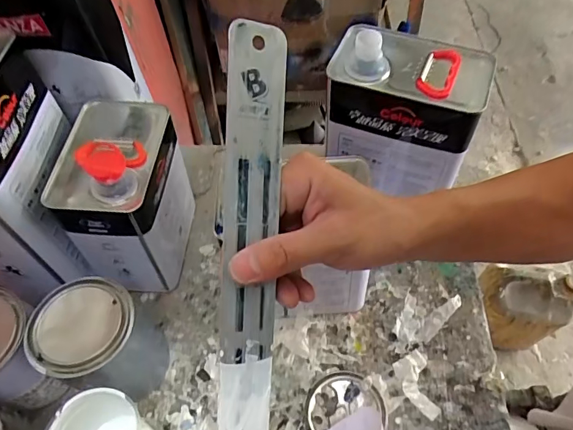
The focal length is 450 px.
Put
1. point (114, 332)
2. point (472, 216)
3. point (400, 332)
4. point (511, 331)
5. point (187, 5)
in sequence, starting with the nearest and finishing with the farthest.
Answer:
point (472, 216)
point (114, 332)
point (400, 332)
point (187, 5)
point (511, 331)

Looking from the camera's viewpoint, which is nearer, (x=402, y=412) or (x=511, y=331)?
(x=402, y=412)

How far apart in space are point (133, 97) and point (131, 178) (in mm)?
162

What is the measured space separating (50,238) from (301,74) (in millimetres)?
616

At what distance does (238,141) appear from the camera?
9.44 inches

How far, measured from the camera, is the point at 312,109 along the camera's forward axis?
125.5cm

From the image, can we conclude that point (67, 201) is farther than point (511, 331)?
No

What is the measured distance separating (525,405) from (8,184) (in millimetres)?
665

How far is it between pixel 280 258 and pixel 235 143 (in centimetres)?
6.5

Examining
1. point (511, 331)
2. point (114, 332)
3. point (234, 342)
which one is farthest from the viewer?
point (511, 331)

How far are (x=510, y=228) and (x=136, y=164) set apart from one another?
38.8 centimetres

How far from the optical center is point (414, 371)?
1.706ft

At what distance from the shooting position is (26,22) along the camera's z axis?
19.27 inches

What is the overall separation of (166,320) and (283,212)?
400mm

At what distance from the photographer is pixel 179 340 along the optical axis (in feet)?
1.89

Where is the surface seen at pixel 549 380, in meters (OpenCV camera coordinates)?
(0.777, 0.489, 1.243)

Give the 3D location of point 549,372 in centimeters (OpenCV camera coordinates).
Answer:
(78.5, 47.0, 125.7)

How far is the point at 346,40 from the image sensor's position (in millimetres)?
507

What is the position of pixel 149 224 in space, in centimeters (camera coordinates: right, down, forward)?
(-15.5, 1.2, 51.9)

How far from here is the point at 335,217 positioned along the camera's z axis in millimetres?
248

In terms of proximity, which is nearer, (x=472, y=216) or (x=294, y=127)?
(x=472, y=216)

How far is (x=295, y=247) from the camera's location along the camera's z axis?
0.24 m

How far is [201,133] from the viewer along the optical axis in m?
1.04
